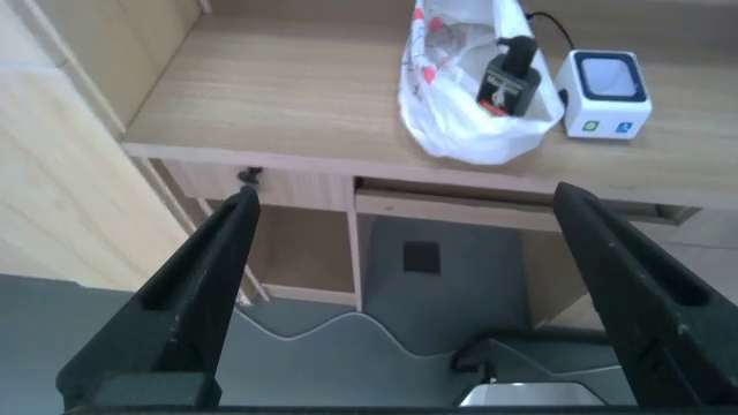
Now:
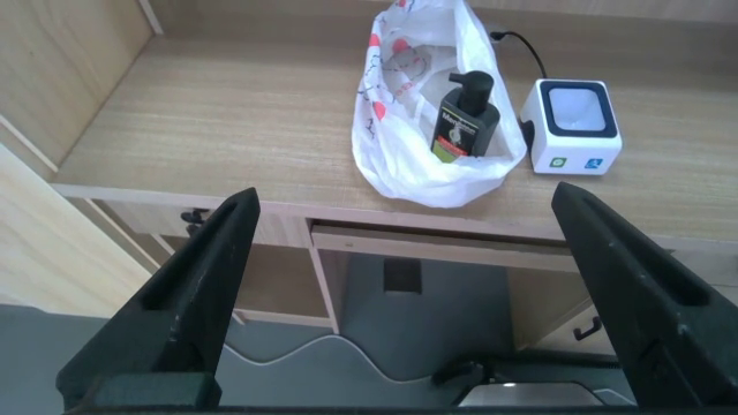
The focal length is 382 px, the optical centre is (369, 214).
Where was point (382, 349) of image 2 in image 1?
[403, 326]
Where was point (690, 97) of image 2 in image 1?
[712, 72]
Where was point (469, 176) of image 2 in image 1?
[516, 130]
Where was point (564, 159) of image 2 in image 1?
[597, 123]
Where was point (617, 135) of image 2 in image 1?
[647, 99]
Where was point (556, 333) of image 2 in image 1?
[572, 308]
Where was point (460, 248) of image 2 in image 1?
[495, 210]
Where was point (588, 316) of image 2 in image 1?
hidden
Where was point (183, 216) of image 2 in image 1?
[240, 175]
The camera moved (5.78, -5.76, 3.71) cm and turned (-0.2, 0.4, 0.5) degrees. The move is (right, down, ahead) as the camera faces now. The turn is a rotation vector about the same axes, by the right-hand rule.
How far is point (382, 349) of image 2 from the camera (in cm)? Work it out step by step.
Same point in image 1: (403, 326)
Lens distortion: small
Corrected for the turn = (403, 326) rotated by (0.2, -0.4, -0.5) degrees = (401, 324)
Shift in y = 324 − 349 = -25 px
Pixels from centre = 324 − 214 = 110 px
Depth = (focal length × move down − pixels from centre × move ahead) / shift = (382 × (-5.76) − 110 × 3.71) / (-25) = (-2200.32 − 408.1) / (-25) = -2608.42 / (-25) = 104.3 cm
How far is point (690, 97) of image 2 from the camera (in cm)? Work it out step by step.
Same point in image 1: (712, 72)
Lens distortion: small
Corrected for the turn = (712, 72) rotated by (0.2, -0.4, -0.5) degrees = (706, 68)
Shift in y = 68 − 97 = -29 px
Pixels from centre = 68 − 214 = -146 px
Depth = (focal length × move down − pixels from centre × move ahead) / shift = (382 × (-5.76) − (-146) × 3.71) / (-29) = (-2200.32 − (-541.66)) / (-29) = -1658.66 / (-29) = 57.2 cm
